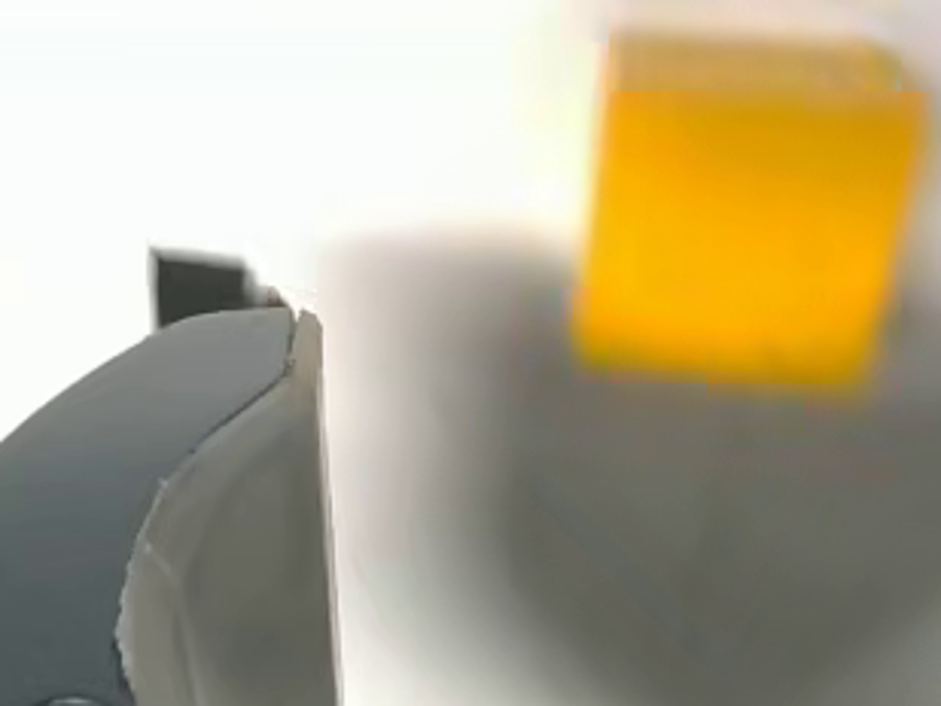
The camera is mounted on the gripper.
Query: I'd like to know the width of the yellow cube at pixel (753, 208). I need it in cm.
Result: 4.1
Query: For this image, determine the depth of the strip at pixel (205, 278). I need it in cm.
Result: 22.6
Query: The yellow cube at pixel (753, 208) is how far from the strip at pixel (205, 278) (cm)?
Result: 10.5
